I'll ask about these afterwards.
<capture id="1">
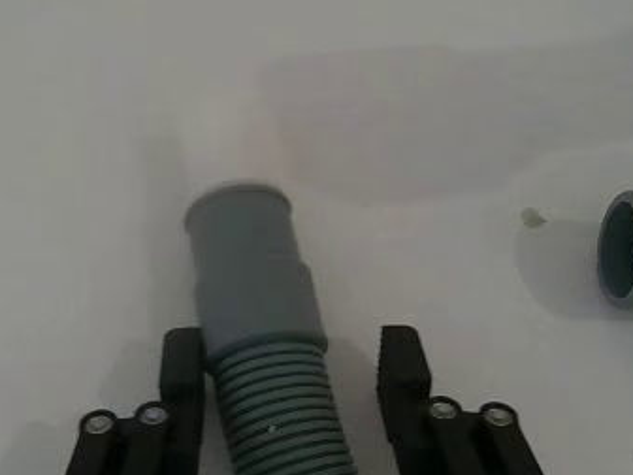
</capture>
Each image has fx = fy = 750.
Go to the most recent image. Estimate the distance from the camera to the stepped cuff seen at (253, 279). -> Roughly 16.0 cm
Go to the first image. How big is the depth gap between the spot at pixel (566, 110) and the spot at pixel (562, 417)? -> Roughly 3.9 cm
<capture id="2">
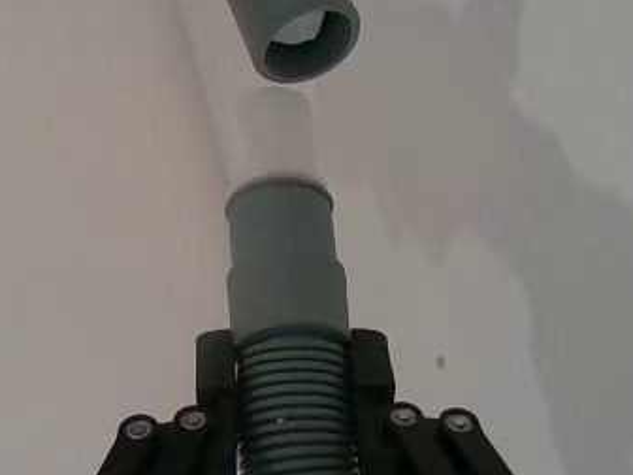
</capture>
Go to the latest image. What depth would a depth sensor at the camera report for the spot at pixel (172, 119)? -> Roughly 54.3 cm
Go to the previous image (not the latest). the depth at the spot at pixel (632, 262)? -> Roughly 16.7 cm
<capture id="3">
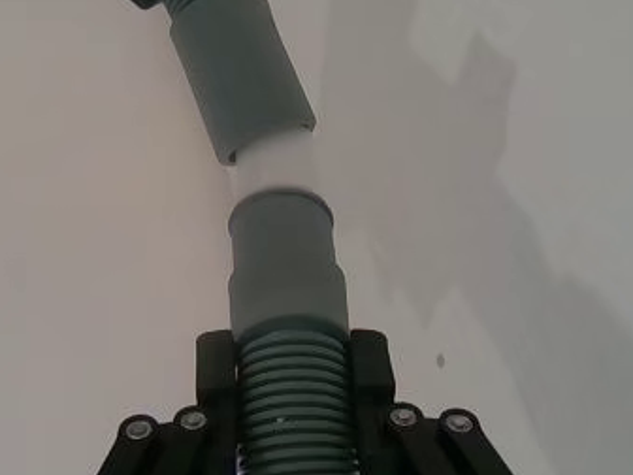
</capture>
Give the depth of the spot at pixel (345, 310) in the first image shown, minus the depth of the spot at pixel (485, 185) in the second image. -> -11.6 cm
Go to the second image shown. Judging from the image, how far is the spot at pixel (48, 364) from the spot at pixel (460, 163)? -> Roughly 33.5 cm
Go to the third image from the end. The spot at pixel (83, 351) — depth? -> Roughly 17.0 cm
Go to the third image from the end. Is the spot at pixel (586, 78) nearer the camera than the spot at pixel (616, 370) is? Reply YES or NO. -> NO
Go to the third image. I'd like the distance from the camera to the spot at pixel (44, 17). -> Roughly 50.4 cm
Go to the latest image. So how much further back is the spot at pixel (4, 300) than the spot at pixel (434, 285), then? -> Roughly 16.3 cm
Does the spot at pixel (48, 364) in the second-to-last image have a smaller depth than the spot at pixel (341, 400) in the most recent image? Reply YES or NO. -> NO
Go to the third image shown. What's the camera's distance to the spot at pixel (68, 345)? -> Roughly 51.4 cm
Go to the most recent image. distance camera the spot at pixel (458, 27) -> Roughly 30.0 cm
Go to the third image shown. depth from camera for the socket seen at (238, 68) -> Roughly 19.7 cm
